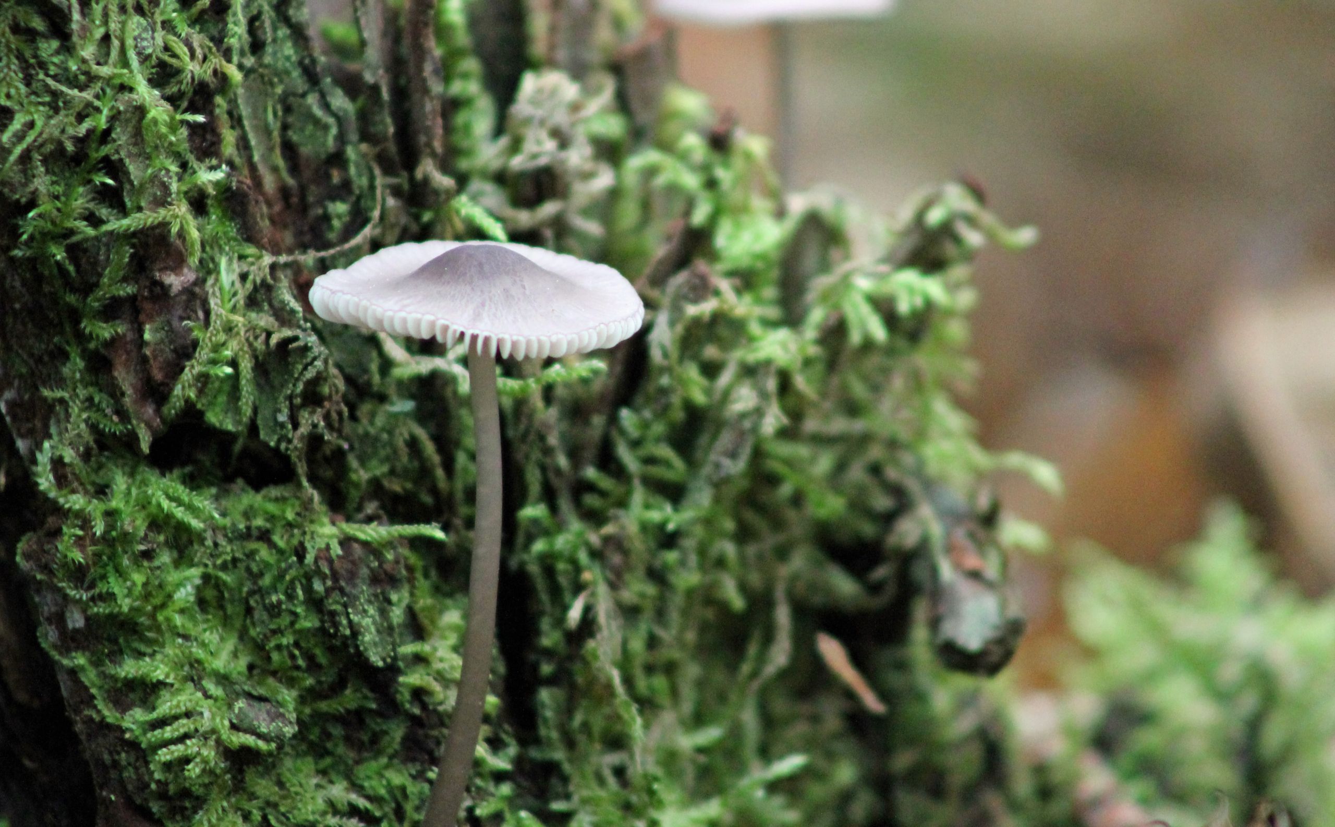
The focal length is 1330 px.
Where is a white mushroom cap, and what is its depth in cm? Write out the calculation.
Position in the image: (484, 298)
Endpoints: (313, 285), (644, 309)
Size in pixels = sqrt((644 - 313)**2 + (309 - 285)**2) = 332 px
True size ~ 2.5 cm
Depth = focal length * true size / size in pixels = 1330 * 2.5 / 332 = 10.0 cm
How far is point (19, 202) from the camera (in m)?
0.105
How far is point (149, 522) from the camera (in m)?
0.109
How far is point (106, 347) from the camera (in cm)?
10.8
